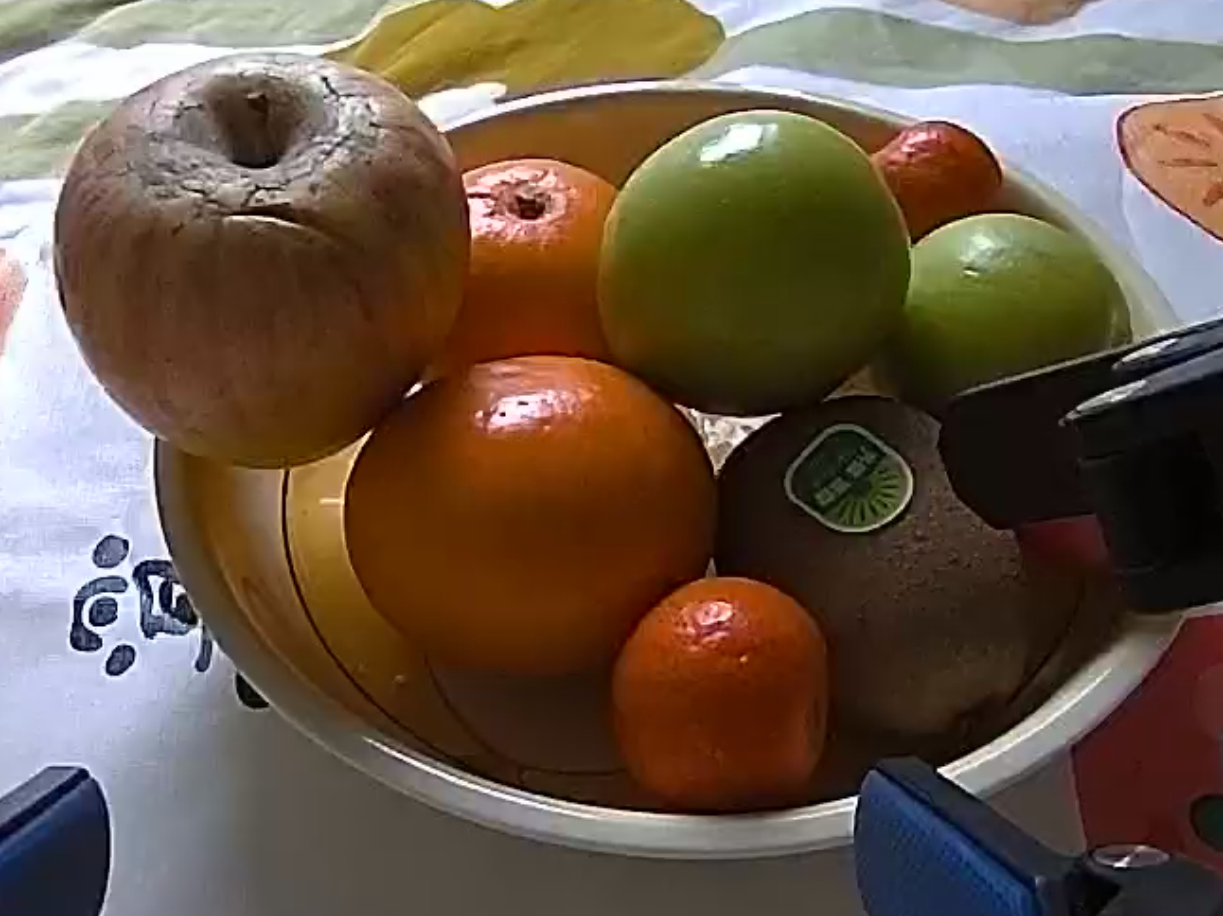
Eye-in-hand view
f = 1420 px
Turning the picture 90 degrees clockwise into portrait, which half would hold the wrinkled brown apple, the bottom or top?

top

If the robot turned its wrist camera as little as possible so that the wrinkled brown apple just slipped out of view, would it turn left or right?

right

